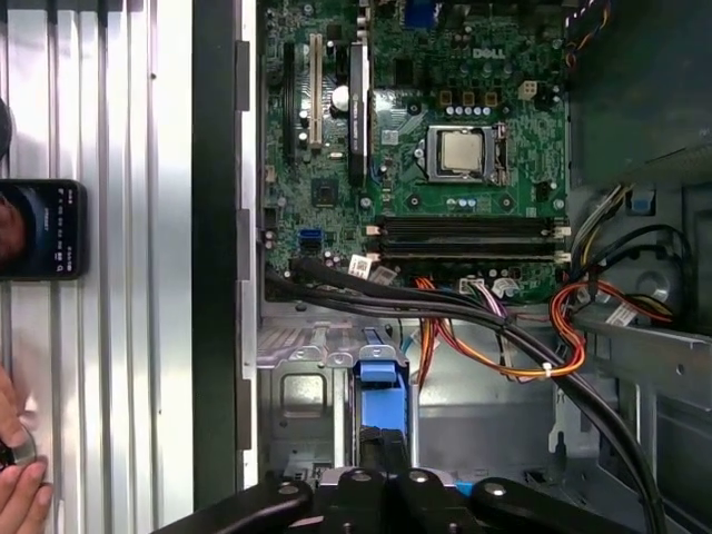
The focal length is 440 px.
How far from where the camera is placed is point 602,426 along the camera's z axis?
0.846ft

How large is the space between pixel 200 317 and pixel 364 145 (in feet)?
0.503

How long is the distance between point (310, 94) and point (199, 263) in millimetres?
202

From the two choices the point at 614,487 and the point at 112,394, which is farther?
the point at 112,394

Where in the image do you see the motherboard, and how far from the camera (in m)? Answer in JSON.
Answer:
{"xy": [423, 145], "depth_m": 0.351}

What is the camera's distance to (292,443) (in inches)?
14.11

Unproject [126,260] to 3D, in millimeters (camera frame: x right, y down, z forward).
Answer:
(-189, -10, 359)

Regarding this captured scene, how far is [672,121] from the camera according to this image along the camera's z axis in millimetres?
253

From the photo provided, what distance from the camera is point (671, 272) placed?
0.368 m

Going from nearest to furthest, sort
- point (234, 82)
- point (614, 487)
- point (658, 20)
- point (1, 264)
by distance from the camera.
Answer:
point (234, 82), point (658, 20), point (614, 487), point (1, 264)

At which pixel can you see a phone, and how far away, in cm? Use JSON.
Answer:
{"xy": [45, 229], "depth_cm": 34.2}

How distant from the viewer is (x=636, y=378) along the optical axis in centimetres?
27.2

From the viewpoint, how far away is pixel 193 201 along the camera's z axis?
0.190m

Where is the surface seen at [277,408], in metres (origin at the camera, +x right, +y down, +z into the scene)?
(-0.064, 0.111, 0.359)

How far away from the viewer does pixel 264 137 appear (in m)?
0.347

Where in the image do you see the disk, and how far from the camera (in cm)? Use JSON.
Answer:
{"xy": [384, 418], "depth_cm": 20.9}

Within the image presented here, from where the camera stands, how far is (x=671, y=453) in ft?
0.845

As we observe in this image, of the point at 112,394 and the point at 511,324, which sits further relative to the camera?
the point at 112,394

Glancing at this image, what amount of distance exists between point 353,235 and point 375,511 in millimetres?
265

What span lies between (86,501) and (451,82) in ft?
1.487
